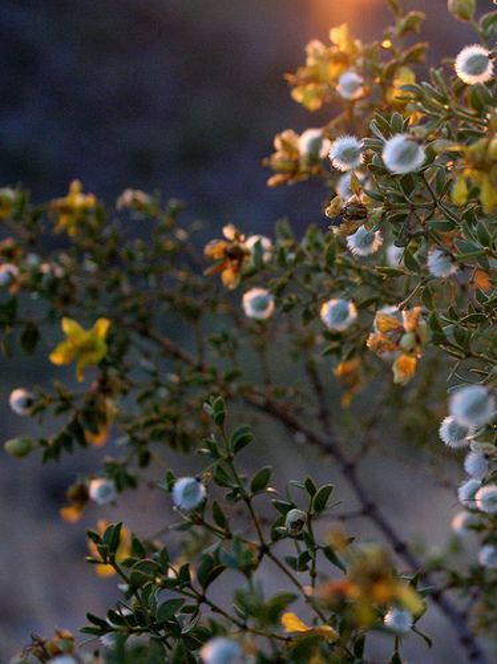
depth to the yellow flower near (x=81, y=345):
31.3cm
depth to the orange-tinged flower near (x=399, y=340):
22.6cm
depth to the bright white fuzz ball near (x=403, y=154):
21.3cm
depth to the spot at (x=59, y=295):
37.9cm
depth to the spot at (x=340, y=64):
31.4cm
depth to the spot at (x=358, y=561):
17.4cm
